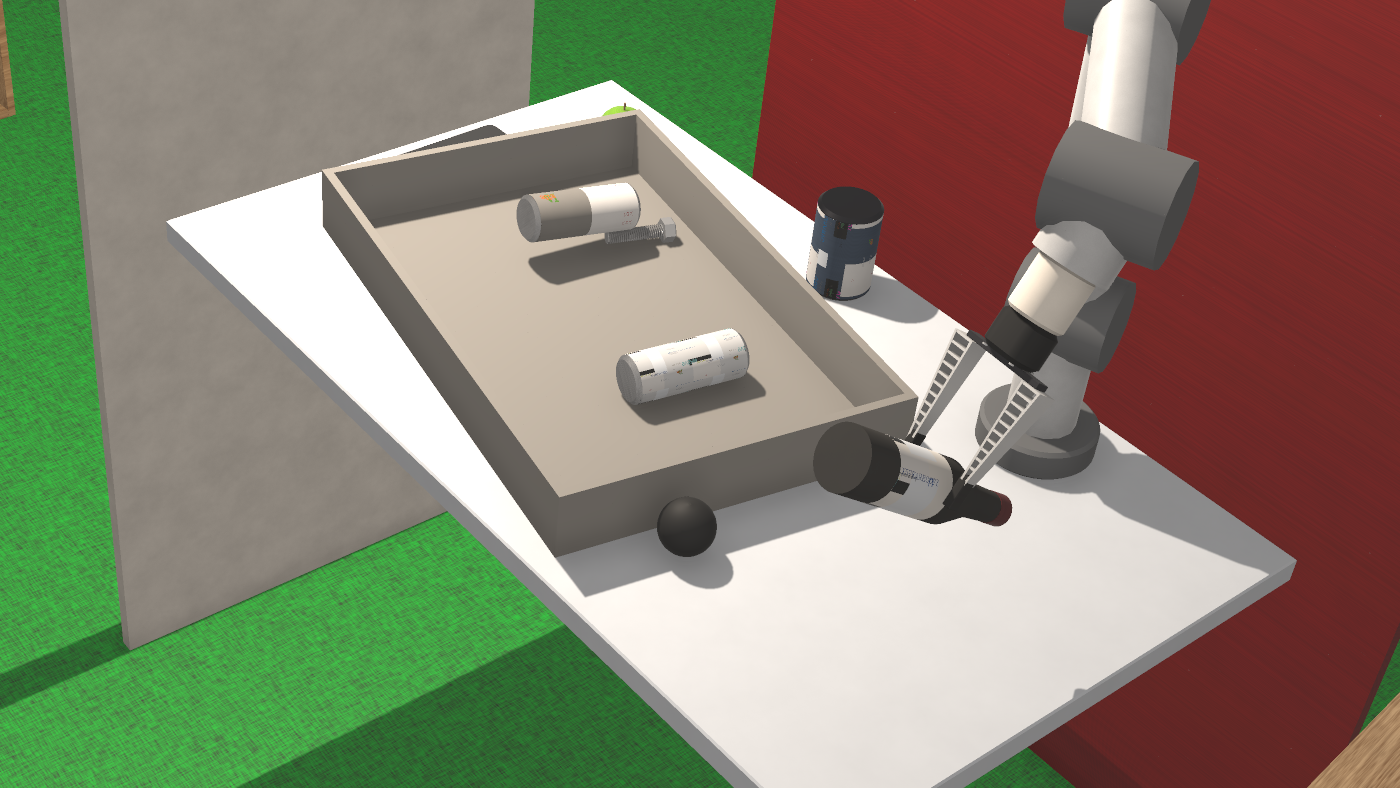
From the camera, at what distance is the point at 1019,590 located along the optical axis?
6.411 ft

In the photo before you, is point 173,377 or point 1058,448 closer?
point 1058,448

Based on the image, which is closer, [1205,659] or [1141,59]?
[1141,59]

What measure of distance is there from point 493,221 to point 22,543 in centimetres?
111.6

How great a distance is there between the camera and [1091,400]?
2592 millimetres

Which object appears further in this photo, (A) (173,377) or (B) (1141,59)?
(A) (173,377)

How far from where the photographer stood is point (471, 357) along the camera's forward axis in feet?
7.062

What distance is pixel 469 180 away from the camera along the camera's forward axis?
2.375 m

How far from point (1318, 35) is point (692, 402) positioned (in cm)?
76.0

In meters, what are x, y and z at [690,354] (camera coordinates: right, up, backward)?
(-0.010, 0.041, -2.110)

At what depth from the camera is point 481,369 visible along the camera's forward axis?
213.8 cm

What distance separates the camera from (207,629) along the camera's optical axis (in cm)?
295.0

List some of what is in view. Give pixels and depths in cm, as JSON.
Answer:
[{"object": "bolt", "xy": [645, 232], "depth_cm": 234.4}]

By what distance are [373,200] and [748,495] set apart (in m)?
0.610

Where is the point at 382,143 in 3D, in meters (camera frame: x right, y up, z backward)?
(-0.418, 0.330, -2.706)

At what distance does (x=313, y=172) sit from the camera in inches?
104.50

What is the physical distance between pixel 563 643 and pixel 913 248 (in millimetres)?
780

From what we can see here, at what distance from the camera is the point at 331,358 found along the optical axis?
2.132 meters
